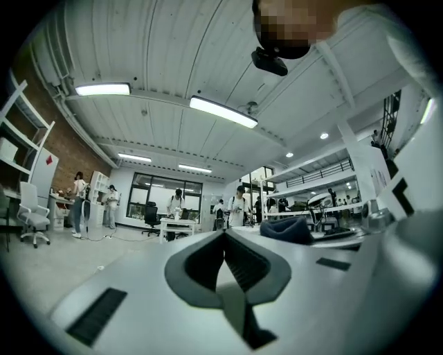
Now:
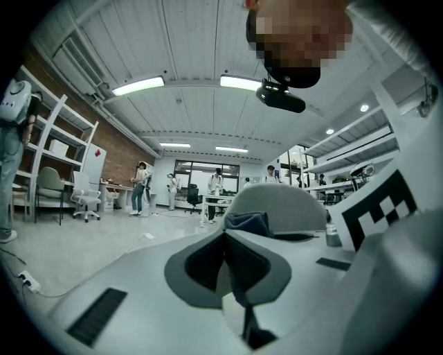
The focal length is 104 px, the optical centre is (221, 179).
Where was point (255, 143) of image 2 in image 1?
[219, 164]
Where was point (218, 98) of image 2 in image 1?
[186, 117]
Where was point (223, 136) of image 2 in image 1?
[187, 154]
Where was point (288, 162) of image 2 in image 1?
[249, 181]
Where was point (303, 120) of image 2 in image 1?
[266, 147]
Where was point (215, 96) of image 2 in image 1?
[183, 115]
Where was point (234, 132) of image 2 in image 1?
[199, 151]
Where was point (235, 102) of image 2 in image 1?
[203, 124]
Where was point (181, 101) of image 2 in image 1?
[146, 113]
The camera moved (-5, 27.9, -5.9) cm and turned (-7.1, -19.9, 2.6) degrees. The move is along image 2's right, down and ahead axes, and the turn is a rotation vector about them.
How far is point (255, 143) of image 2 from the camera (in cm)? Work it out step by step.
Match in image 1: (219, 164)
Lens distortion: small
Without the rotation = (219, 164) rotated by (7.1, 19.9, -2.6) degrees = (256, 148)
Parallax in y = 148 - 143 = 5 px, too small to triangulate
Depth by eye ≈ 362.1 cm
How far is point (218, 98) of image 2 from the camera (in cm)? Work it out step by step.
Match in image 1: (186, 117)
Lens distortion: too large to triangulate
Depth by eye ≈ 200.1 cm
